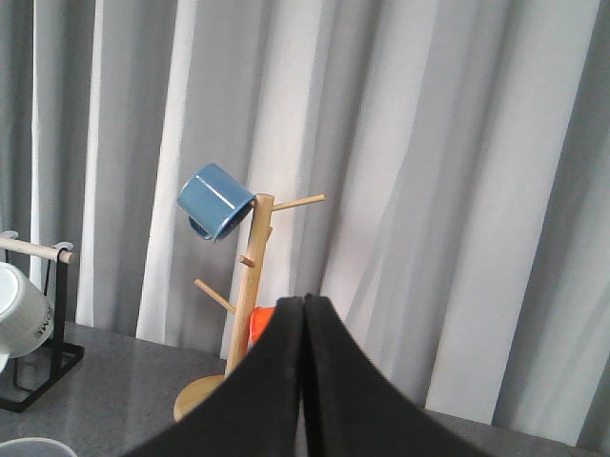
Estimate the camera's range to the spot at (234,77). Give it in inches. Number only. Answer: 25.8
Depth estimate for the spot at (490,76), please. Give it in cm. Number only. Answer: 59.4
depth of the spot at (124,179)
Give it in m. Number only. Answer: 0.705
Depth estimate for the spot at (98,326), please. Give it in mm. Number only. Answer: 747
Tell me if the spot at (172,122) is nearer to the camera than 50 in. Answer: Yes
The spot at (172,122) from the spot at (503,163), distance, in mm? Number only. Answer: 436
